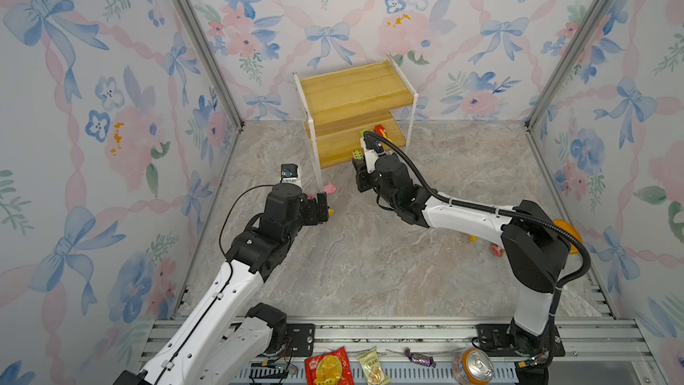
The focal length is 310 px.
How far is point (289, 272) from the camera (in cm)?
86.5
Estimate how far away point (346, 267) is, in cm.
87.5
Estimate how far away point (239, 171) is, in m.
1.086
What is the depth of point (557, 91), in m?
1.111
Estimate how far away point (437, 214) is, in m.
0.615
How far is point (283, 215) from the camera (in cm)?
55.3
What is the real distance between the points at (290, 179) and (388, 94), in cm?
36.0
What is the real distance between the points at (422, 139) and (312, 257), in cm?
59.2
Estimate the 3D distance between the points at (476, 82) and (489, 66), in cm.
7.4
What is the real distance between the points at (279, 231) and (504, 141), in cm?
94.4
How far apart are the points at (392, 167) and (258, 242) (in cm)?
30.2
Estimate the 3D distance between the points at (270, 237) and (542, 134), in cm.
110.6
